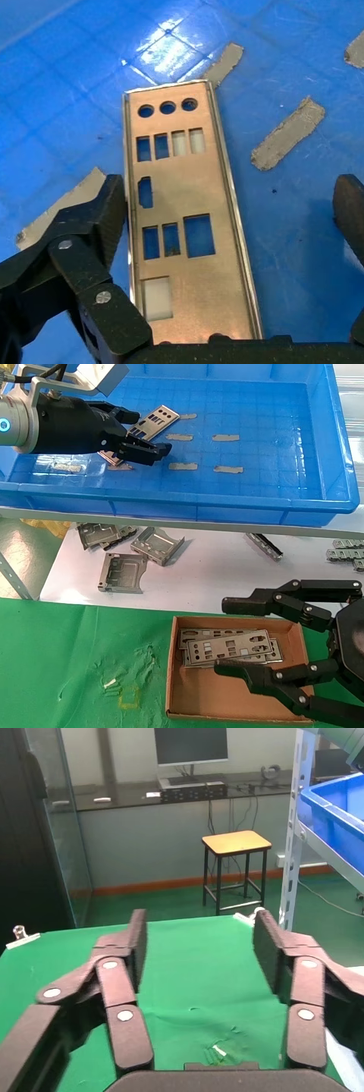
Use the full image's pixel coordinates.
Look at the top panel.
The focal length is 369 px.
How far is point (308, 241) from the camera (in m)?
0.155
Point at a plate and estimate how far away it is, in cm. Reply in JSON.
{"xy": [185, 220], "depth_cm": 16.2}
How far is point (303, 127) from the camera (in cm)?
18.1
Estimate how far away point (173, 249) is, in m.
0.157
